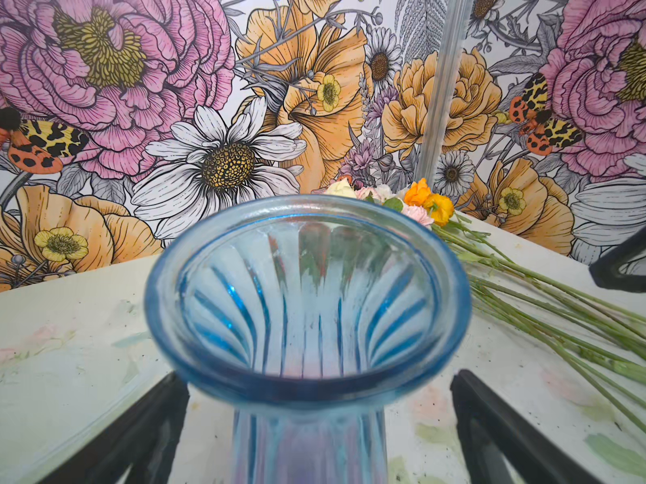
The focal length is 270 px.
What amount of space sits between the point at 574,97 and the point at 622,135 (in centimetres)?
10.4

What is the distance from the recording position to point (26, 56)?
0.334m

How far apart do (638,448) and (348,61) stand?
2.150 ft

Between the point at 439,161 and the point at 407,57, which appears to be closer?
the point at 407,57

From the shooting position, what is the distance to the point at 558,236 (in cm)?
59.4

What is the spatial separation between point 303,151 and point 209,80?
218mm

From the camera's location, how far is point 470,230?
605 mm

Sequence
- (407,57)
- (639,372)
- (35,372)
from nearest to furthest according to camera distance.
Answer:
(35,372) → (639,372) → (407,57)

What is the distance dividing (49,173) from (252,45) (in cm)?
36.4

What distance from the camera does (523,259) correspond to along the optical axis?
0.512 meters

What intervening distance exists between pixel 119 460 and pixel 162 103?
1.613 ft

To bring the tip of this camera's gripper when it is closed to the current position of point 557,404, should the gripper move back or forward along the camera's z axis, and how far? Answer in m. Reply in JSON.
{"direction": "forward", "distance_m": 0.191}

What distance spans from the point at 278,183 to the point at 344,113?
0.692ft

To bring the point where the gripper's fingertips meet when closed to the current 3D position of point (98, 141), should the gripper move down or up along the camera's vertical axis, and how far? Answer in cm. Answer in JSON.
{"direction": "up", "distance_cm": 19.1}

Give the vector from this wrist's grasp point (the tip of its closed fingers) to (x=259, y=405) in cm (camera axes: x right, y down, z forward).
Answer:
(-2.0, 0.5, 0.0)

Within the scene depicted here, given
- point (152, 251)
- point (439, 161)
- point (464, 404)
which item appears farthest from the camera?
point (439, 161)

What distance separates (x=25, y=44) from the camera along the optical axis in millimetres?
329

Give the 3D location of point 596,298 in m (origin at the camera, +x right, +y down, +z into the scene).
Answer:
(0.422, 0.080, 0.427)

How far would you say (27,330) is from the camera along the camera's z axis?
0.340 metres

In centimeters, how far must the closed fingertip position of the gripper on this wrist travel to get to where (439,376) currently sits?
26.5

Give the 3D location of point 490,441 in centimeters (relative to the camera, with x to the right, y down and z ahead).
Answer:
(5.0, 5.6, 8.5)

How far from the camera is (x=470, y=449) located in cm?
8.9

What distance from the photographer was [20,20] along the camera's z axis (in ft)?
1.050

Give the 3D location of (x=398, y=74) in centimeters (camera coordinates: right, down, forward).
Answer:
(18.1, -37.8, 64.3)

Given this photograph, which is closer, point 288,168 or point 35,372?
point 35,372

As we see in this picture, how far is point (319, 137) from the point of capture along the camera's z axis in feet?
1.955
